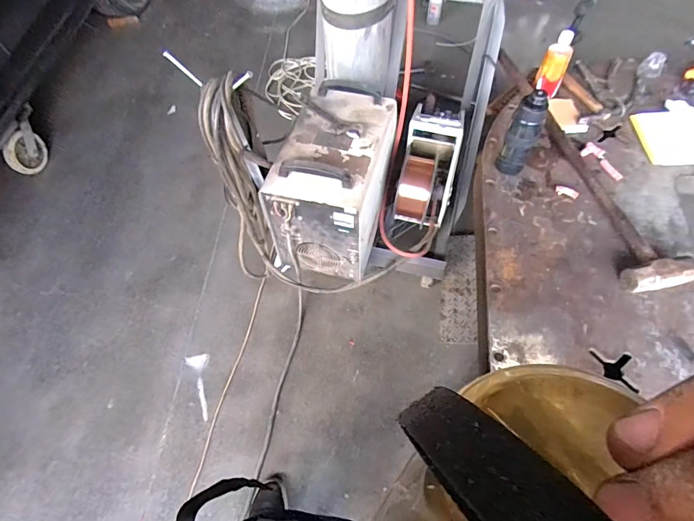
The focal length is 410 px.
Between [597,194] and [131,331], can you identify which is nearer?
[597,194]

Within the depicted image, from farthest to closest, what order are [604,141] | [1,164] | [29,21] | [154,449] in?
1. [29,21]
2. [1,164]
3. [154,449]
4. [604,141]

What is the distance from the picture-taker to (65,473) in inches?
52.81

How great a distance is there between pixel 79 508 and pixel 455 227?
5.284 ft

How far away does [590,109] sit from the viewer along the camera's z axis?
1.23 meters

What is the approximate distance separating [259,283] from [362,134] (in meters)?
0.74

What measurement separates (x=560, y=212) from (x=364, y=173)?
527 mm

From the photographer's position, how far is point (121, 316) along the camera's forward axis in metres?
1.60

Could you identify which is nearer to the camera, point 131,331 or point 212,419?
point 212,419

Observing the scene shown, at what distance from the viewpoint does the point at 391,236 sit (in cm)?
152.8

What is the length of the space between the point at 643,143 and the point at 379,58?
852 mm

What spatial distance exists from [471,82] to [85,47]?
215.8 centimetres

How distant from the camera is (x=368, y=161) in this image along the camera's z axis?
1.16 m

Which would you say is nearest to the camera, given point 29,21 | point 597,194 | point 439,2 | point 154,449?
point 597,194

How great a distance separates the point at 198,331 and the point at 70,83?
1.65m

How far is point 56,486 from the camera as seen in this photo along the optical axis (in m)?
1.33

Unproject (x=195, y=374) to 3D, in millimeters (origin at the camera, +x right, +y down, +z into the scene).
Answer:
(-541, 407, 1452)

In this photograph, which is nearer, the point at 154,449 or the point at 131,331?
the point at 154,449

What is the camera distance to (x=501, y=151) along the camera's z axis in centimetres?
113.6

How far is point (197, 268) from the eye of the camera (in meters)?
1.68

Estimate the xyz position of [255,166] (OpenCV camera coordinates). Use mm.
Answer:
(-260, -269, 1159)

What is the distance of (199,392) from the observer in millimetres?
1419

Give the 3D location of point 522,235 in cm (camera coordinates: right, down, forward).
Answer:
(44.6, -6.3, 103.0)
